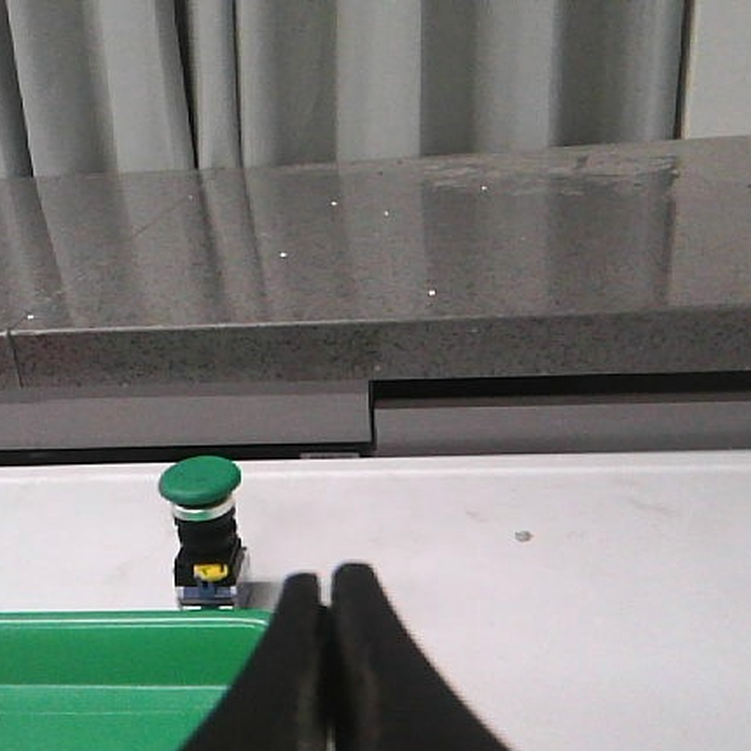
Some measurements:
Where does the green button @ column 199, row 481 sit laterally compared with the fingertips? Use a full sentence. Taken left-right from the claw, the green button @ column 199, row 481 is located 61 millimetres left.
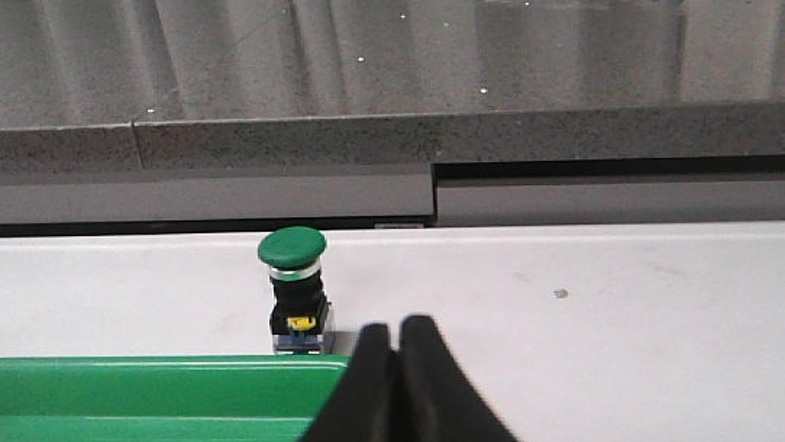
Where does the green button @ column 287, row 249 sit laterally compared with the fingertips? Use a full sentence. Taken left-right from the claw, the green button @ column 287, row 249 is located 62 millimetres left.
